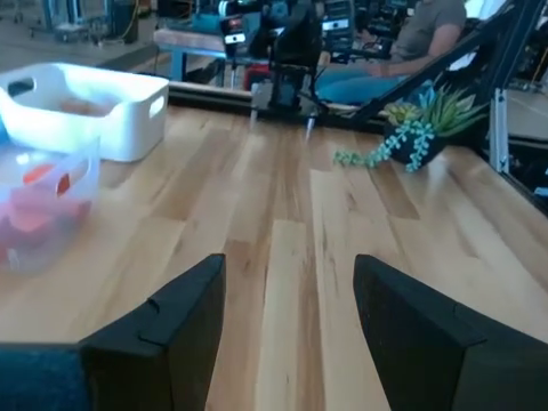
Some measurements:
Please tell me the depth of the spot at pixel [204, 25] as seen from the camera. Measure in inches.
66.4 in
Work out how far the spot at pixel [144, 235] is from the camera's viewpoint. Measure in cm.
34.1 cm
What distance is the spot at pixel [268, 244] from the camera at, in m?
0.357 m
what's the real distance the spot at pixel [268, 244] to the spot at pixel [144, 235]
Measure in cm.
11.7 cm
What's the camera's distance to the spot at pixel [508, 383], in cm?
5.2 cm
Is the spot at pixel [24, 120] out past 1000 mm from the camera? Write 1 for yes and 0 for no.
0
